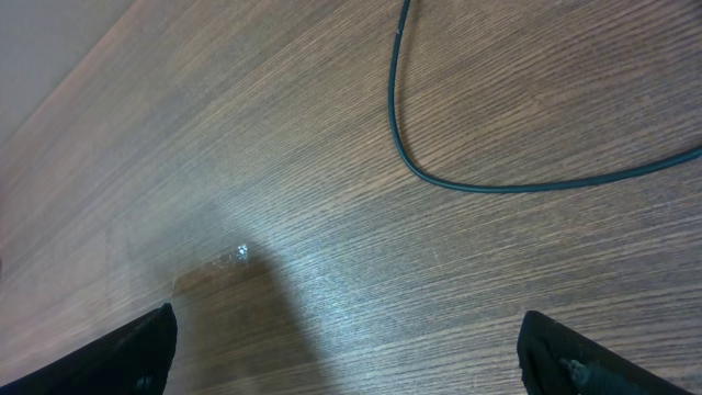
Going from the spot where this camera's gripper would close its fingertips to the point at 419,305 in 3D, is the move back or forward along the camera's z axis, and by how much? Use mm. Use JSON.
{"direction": "forward", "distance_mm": 97}

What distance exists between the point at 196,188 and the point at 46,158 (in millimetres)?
346

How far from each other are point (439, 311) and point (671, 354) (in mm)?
92

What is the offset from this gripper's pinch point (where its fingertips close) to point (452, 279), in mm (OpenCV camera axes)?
(55, 8, 91)

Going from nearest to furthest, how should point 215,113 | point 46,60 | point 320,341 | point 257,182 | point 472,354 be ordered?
point 472,354 < point 320,341 < point 257,182 < point 215,113 < point 46,60

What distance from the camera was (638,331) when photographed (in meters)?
0.14

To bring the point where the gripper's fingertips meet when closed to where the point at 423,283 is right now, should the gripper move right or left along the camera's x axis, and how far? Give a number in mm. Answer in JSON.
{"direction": "right", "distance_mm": 42}

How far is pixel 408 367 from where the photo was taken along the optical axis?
0.618ft

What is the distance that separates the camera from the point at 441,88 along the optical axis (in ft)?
0.69

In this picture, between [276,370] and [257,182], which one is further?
[257,182]

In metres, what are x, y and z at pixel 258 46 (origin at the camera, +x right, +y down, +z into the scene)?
(-0.077, -0.129, 0.305)

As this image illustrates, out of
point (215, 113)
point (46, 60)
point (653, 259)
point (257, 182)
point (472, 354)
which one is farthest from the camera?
point (46, 60)

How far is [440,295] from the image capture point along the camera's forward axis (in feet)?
0.61

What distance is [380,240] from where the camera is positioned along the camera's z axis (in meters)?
0.21

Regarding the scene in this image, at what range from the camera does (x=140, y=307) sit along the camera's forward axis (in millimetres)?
316

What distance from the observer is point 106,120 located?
1.384 ft

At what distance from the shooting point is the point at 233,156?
292 millimetres

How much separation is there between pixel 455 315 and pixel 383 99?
0.14m

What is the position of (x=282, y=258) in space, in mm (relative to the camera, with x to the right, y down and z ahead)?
(-45, 43, 246)

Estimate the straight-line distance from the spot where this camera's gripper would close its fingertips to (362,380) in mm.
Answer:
126

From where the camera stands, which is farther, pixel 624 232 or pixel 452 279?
pixel 452 279

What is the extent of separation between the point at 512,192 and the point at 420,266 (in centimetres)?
6.1

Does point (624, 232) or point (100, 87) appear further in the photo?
point (100, 87)

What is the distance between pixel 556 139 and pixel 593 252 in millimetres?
56

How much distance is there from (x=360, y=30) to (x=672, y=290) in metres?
0.23

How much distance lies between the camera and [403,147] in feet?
0.70

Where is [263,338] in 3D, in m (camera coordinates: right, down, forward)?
(-0.057, 0.096, 0.240)
